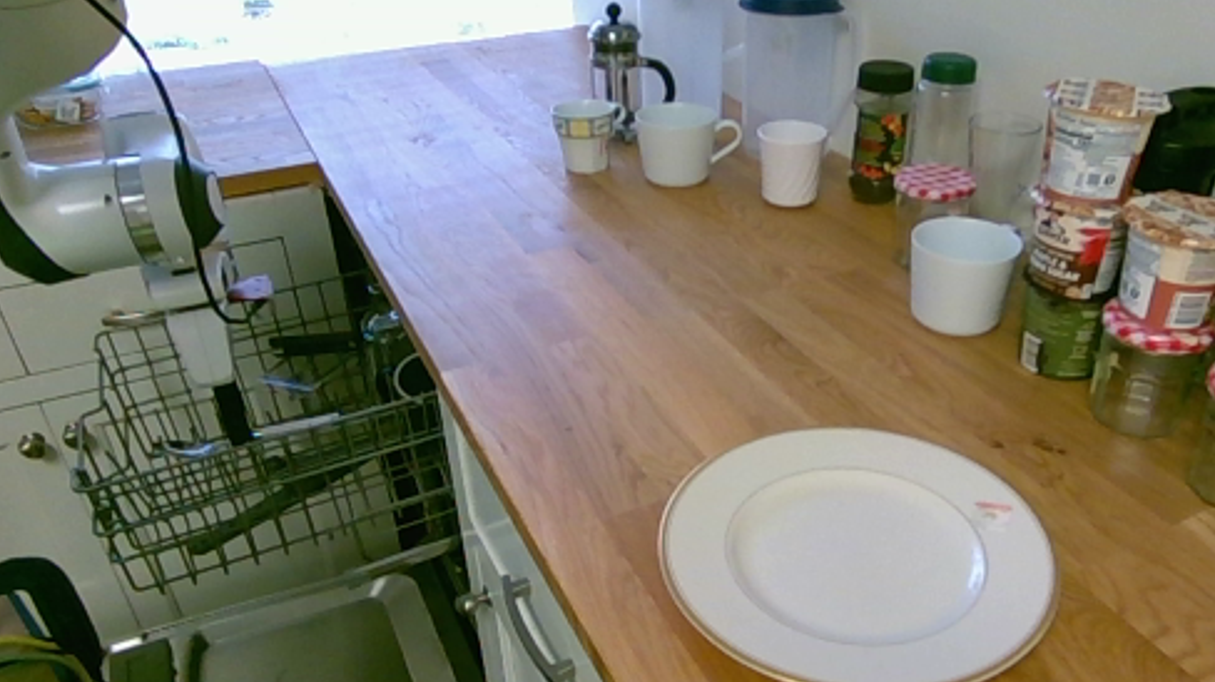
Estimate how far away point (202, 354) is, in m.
0.925
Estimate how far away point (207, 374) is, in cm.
93.1
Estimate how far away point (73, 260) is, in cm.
83.8
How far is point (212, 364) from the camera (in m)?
0.931
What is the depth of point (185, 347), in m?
0.918
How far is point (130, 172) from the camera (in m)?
0.841
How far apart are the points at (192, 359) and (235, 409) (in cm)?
12.1
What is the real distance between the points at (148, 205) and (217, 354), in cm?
15.9
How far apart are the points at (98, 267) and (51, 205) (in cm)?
6.4
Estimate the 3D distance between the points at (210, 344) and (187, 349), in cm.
2.0
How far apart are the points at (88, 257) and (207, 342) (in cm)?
12.6
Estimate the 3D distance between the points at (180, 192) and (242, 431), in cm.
30.1
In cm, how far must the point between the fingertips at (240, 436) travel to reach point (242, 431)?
1.5
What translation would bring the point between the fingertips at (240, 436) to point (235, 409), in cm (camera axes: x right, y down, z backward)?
0.7, -3.1, 2.6
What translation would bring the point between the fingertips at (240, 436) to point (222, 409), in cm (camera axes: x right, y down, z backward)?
-0.3, -3.1, 3.2
